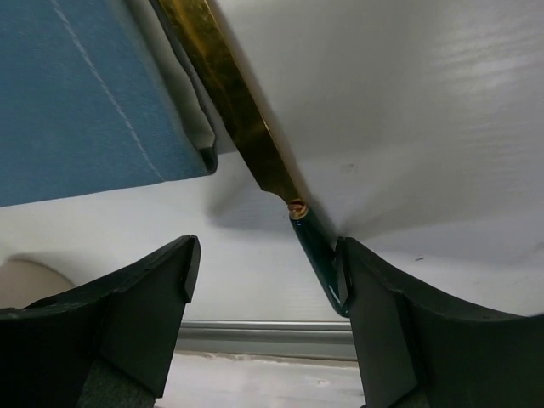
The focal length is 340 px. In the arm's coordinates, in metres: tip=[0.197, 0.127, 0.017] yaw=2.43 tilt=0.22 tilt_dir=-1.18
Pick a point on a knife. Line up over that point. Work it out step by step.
Knife: at (191, 17)
Going straight down, the gripper lands at: (270, 230)
Offset right in the image ≈ -0.020 m
Offset up in the image ≈ 0.090 m
Image right, in the arm's axes = (cos(yaw), sin(yaw)) = (cos(2.43), sin(2.43)) = (-0.757, 0.653)
Image up, in the arm's axes = (-sin(yaw), cos(yaw)) = (-0.653, -0.757)
Move = offset right × image right + offset up × image up = -0.020 × (-0.757, 0.653) + 0.090 × (-0.653, -0.757) = (-0.044, -0.081) m
Goal = tip + move = (0.197, 0.127) + (-0.044, -0.081) = (0.153, 0.046) m
Distance to move = √((-0.044)² + (-0.081)²) = 0.092 m
Lined up before moving (within 0.02 m)? 0.092 ≥ 0.02, so no
